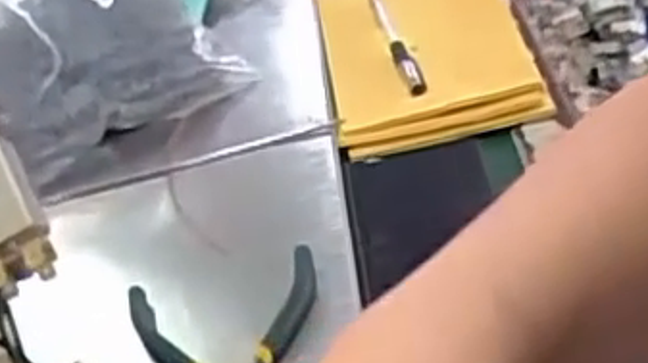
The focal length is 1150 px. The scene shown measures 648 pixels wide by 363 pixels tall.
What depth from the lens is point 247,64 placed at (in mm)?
749

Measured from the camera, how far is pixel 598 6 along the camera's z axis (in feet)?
4.546

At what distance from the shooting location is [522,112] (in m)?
0.685

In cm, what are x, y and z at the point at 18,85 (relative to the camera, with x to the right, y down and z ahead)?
(-17.8, -5.6, 70.2)

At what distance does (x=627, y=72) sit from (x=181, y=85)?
0.797m

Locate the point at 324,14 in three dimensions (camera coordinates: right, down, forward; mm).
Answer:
(1, -117, 821)

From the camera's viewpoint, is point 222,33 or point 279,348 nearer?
point 279,348

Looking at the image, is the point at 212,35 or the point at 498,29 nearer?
the point at 212,35

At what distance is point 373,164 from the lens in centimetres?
67.4

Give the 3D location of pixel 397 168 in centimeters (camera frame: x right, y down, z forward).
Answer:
(4.3, -0.8, 67.6)

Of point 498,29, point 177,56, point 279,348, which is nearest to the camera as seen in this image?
point 279,348

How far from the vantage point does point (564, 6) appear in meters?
1.460

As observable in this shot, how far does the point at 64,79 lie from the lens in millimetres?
711

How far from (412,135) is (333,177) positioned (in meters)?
0.069

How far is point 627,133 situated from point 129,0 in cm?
40.7

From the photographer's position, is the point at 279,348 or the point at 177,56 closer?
the point at 279,348

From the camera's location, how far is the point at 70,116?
2.300 feet

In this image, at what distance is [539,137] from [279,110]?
173 mm

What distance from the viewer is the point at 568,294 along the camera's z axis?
31.3cm

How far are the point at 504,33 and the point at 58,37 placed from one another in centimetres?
42.7

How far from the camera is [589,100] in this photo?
4.827ft

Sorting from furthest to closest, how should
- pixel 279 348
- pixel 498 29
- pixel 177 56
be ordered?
pixel 498 29 > pixel 177 56 > pixel 279 348

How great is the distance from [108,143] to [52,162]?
0.036 m
